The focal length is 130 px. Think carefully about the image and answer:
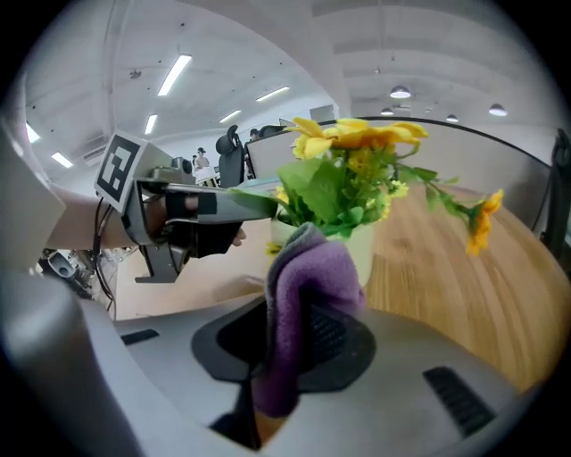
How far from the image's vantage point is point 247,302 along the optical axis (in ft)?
0.278

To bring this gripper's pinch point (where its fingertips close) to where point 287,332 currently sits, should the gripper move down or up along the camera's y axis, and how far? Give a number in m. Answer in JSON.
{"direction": "down", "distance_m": 0.027}

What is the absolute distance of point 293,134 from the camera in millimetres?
563

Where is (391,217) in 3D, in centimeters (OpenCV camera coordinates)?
(22.1, -1.6, 23.6)

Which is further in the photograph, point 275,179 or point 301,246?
point 275,179

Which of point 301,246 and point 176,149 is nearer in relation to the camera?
point 301,246

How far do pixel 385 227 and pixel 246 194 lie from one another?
243 mm

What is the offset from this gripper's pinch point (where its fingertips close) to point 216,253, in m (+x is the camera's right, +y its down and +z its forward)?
(-0.083, -0.016, 0.057)

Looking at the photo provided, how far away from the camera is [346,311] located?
2.72 inches

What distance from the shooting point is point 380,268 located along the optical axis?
0.482 feet

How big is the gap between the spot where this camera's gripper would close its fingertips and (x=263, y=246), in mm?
133

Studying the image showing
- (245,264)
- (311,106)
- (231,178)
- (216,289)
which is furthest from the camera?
(311,106)

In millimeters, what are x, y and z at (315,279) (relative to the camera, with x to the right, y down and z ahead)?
(22, 39, 90)

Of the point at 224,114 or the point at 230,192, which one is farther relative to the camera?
the point at 224,114

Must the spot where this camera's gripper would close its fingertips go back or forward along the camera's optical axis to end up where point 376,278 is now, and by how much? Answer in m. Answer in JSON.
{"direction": "forward", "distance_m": 0.031}

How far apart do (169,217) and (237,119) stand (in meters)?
6.424

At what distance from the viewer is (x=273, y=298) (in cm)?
8.4

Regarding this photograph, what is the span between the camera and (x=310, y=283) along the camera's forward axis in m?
0.090

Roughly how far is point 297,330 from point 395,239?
0.667 feet

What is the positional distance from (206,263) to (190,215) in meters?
0.149

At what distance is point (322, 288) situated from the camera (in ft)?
0.297

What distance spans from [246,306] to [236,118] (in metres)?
6.492

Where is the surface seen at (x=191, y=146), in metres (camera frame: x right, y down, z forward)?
(-3.644, -3.056, 4.165)

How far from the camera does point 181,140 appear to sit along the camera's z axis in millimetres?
3808

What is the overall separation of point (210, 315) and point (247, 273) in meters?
0.130

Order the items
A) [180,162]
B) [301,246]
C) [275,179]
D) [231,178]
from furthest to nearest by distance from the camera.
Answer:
[231,178] > [275,179] > [180,162] > [301,246]

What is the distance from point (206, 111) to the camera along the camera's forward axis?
3669mm
